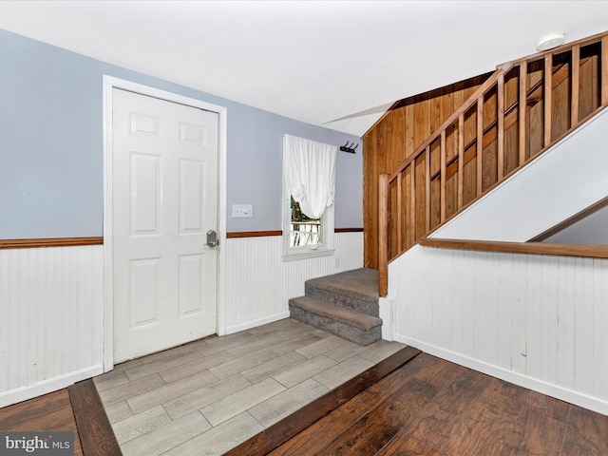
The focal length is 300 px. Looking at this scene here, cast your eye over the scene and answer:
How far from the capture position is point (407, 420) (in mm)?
1789

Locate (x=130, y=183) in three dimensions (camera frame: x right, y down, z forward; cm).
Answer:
(-141, -36, 243)

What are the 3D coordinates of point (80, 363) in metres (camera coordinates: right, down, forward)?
(-1.65, 1.00, 2.20)

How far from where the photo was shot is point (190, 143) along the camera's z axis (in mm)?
2738

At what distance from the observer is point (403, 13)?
1699mm

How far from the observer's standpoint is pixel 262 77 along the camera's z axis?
8.15 ft

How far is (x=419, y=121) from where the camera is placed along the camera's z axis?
12.0 feet

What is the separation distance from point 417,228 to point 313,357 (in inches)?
78.9

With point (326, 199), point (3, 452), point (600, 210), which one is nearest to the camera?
point (3, 452)

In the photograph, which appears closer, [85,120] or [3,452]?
[3,452]

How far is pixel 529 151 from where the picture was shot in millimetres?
2762

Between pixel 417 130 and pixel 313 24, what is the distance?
7.61 feet

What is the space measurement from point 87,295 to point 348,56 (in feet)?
8.55

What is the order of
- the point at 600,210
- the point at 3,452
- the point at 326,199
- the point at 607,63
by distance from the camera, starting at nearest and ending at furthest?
the point at 3,452
the point at 607,63
the point at 600,210
the point at 326,199

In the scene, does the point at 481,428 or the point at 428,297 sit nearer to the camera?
the point at 481,428

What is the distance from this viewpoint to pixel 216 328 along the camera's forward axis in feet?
9.84

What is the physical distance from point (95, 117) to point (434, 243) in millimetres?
2870

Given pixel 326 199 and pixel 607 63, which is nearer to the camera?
pixel 607 63

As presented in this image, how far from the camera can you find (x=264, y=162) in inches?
128

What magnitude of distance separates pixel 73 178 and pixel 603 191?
354 centimetres

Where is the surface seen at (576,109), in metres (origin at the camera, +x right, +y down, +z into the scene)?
(1.80, -0.78, 1.97)

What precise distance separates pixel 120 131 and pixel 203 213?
937 millimetres

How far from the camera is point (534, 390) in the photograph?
6.88ft
